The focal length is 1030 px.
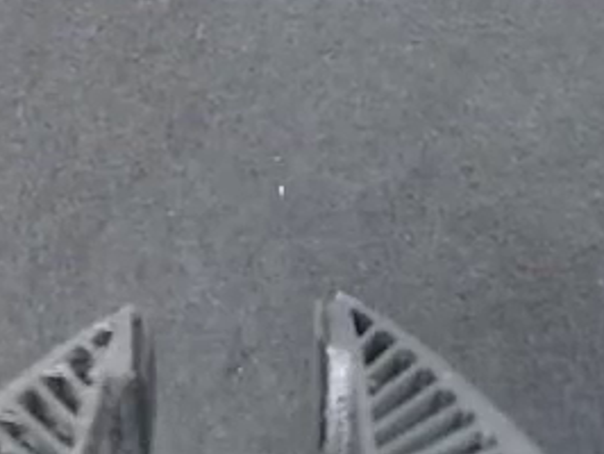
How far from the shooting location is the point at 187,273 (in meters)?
0.185

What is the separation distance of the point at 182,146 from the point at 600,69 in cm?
8.1

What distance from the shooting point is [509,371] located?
176 mm

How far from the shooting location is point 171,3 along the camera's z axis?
20.9cm

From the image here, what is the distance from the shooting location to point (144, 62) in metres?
0.203

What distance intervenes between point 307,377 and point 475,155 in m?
0.053

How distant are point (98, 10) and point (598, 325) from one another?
114 mm

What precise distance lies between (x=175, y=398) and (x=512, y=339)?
0.058 m

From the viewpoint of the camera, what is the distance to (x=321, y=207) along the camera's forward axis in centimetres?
19.0

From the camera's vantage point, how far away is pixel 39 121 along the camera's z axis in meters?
0.198

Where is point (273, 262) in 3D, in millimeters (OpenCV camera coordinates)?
(-5, 6, 185)

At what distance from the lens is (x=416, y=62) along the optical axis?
202mm

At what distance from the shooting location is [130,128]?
0.197m

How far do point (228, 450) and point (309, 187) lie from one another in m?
0.051

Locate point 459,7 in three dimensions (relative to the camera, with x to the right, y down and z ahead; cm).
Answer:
(3.1, -4.4, 20.6)

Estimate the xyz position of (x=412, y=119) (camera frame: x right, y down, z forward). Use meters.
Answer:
(0.021, -0.021, 0.197)

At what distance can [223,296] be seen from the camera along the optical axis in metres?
0.183

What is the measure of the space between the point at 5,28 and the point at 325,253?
0.082 metres
